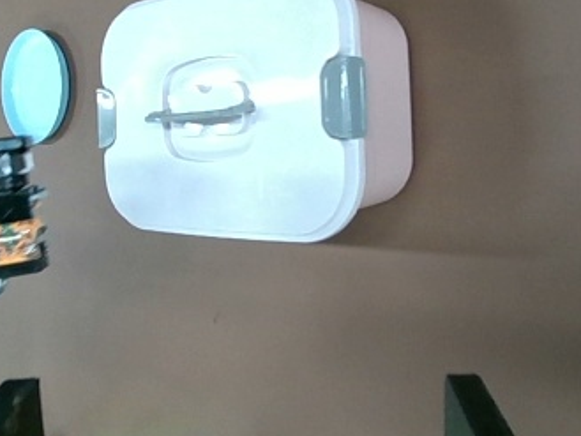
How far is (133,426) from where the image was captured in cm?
101.9

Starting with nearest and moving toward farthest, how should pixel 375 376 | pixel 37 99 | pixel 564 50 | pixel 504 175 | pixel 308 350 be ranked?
pixel 564 50, pixel 504 175, pixel 375 376, pixel 308 350, pixel 37 99

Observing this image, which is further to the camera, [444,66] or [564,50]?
[444,66]

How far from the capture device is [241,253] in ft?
2.774

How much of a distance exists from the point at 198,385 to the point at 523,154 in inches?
20.80

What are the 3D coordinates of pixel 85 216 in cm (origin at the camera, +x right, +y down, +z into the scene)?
(-31.2, -0.4, 104.6)

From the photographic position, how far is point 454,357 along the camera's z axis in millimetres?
676

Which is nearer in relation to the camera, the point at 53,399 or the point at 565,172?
the point at 565,172

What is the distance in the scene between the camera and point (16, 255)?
0.396m

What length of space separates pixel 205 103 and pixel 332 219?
17.6 cm

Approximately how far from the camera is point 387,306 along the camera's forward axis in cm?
71.8

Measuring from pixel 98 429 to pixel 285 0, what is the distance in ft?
2.560

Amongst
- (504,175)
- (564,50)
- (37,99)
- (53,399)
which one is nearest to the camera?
(564,50)

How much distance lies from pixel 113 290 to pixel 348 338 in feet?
1.370

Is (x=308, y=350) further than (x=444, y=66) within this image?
Yes

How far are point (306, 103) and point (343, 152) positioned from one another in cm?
5.4

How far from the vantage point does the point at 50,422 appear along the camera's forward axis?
3.832ft

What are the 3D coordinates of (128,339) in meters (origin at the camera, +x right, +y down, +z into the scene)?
(-0.234, 0.174, 1.009)

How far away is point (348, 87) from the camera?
533 mm

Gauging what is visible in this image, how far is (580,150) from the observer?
577mm

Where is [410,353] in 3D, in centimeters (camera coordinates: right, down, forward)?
(12.1, 13.6, 70.8)

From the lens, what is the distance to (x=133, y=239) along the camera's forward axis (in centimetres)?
97.7

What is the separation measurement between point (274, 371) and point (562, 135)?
43.3 cm
